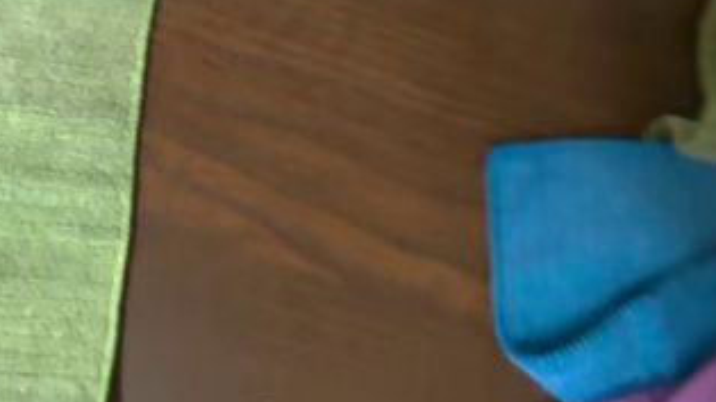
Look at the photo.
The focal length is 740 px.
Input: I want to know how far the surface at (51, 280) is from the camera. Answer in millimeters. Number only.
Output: 274
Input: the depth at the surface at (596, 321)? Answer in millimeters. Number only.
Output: 310
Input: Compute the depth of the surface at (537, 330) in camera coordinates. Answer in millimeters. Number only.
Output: 306
